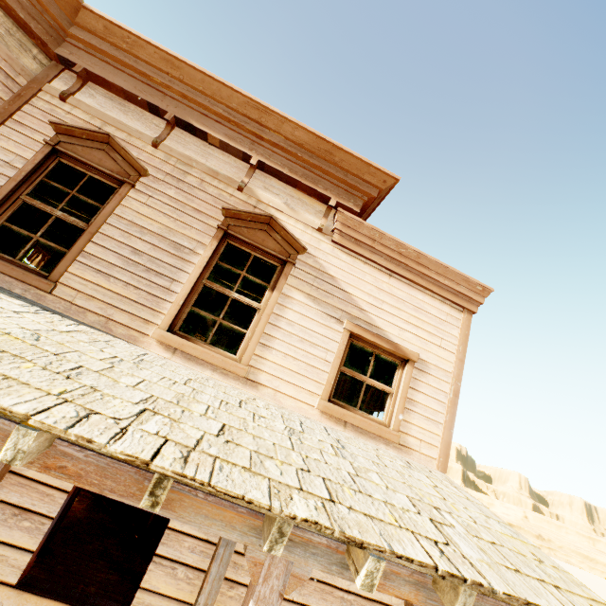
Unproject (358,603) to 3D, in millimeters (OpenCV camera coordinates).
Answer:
(651, 3531, 3559)

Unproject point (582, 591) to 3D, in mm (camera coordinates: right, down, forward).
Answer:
(2148, 2213, 2326)

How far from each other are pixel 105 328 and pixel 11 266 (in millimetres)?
1278

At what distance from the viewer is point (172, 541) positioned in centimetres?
328

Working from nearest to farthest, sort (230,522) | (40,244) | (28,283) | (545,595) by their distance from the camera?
(230,522), (545,595), (28,283), (40,244)

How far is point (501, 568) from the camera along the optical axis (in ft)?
6.86

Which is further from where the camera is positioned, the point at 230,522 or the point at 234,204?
the point at 234,204

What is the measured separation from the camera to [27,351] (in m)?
2.16

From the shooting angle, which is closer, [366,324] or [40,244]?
[366,324]

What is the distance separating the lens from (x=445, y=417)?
453cm

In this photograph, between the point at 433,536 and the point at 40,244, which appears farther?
the point at 40,244

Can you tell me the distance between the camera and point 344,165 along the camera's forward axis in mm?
4918

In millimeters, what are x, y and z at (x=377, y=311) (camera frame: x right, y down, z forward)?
(1174, 142, 4785)

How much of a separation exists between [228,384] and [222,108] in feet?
13.7

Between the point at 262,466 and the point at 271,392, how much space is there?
1978mm

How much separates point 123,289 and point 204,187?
191 cm

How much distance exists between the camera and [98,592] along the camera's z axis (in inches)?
190

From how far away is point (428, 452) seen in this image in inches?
170

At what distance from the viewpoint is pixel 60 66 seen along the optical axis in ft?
14.9

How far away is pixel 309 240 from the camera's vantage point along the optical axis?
4844 millimetres

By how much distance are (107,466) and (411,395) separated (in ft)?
12.9

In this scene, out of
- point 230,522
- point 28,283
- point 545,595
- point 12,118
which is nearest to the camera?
point 230,522

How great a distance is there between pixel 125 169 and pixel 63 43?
217 centimetres
